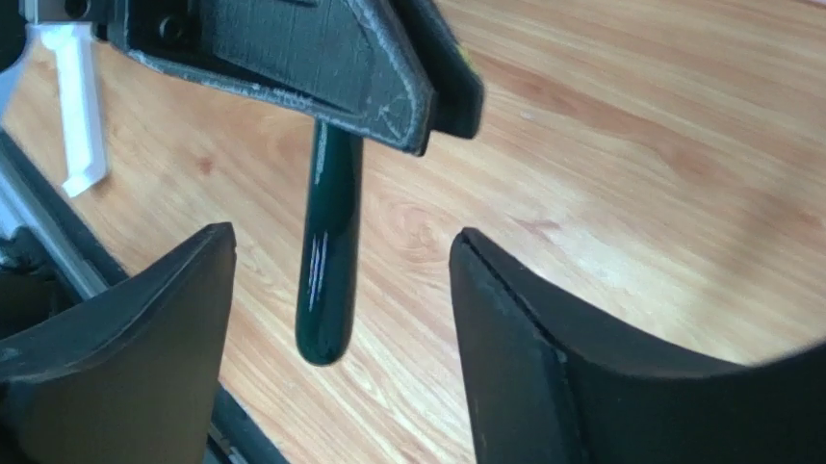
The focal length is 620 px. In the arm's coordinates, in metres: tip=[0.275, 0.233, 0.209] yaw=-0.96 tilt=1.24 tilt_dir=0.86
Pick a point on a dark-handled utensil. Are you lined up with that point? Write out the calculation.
Dark-handled utensil: at (333, 204)
Where the gripper would land if lowered straight down: (338, 238)
Gap right in the image ≈ 0.006 m
Gap up in the image ≈ 0.005 m
Image right, in the arm's axes = (cos(yaw), sin(yaw)) = (cos(-0.96), sin(-0.96)) = (0.574, -0.819)
Image up, in the arm's axes = (-sin(yaw), cos(yaw)) = (0.819, 0.574)
Move = gap right * image right + gap up * image up = 0.006 * (0.574, -0.819) + 0.005 * (0.819, 0.574) = (0.008, -0.002) m
Target = tip + move = (0.275, 0.233) + (0.008, -0.002) = (0.283, 0.231) m
Length of the move = sqrt(0.008^2 + (-0.002)^2) = 0.008 m
Lined up (within 0.02 m)? 0.008 < 0.02, so yes
